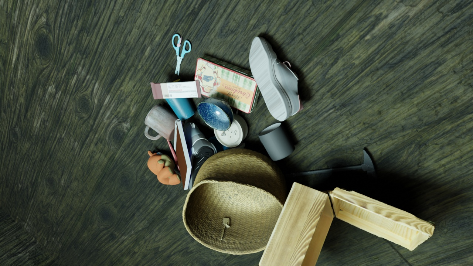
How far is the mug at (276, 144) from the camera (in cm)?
101.4
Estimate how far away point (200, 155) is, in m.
1.133
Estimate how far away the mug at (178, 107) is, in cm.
111.4
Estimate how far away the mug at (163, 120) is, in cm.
117.2
